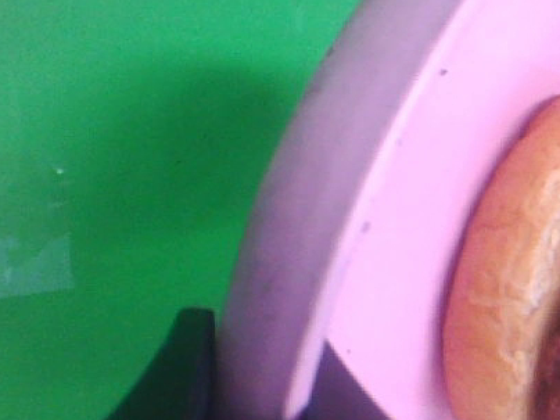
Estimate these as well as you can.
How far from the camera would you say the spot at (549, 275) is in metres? ~0.148 metres
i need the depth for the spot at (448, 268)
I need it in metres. ~0.156 metres
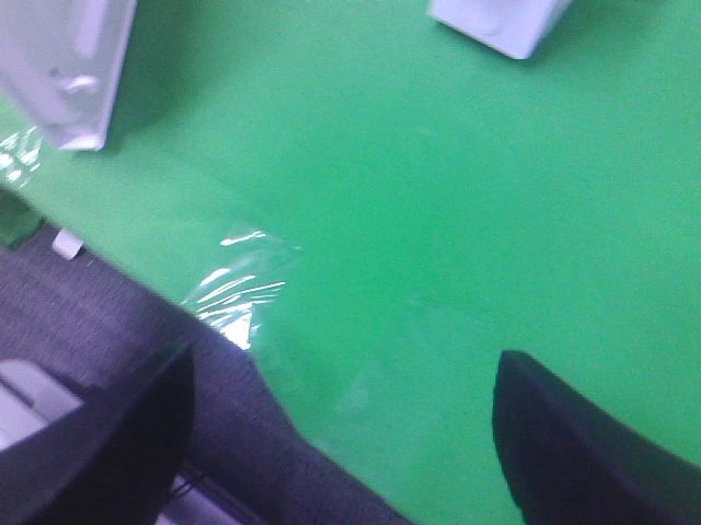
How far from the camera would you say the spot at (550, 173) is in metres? ~0.421 metres
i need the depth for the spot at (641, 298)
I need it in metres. ~0.388 metres
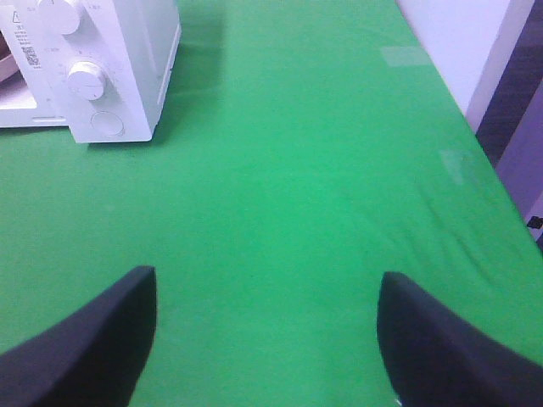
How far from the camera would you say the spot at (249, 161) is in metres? ~0.505 metres
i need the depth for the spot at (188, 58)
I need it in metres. ~0.667 metres
